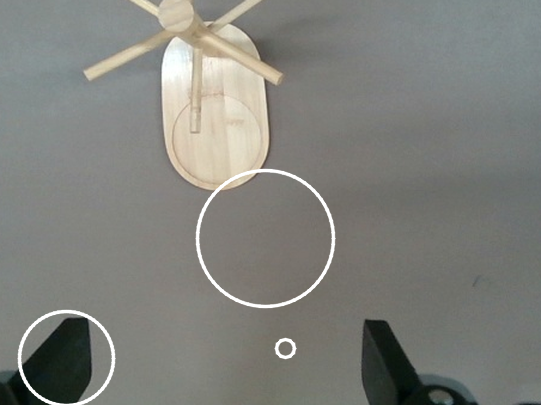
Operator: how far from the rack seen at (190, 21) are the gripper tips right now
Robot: approx. 227 mm
